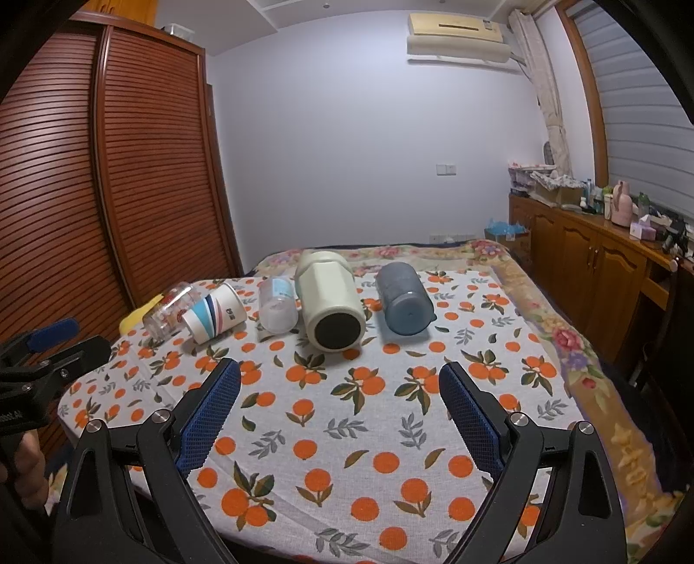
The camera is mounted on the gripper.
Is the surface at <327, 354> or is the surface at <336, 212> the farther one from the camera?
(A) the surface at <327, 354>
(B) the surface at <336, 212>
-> (B)
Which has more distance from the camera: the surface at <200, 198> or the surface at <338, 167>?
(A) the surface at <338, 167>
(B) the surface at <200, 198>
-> (A)
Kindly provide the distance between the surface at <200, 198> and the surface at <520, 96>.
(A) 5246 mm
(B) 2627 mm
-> (B)
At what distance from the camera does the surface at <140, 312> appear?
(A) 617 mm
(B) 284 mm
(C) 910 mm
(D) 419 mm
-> (A)
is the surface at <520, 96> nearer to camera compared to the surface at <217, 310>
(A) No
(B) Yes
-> (A)
